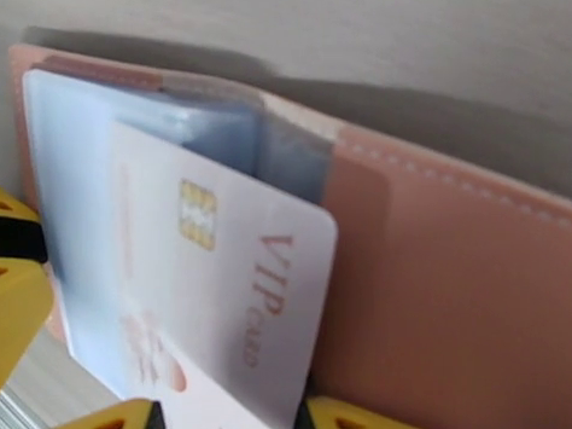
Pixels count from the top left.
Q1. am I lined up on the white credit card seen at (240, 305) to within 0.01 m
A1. No

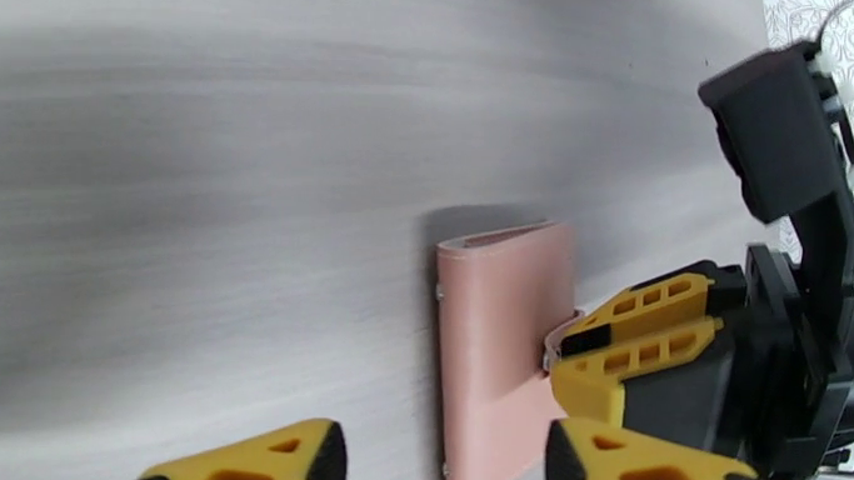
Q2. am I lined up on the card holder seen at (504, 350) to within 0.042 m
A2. No

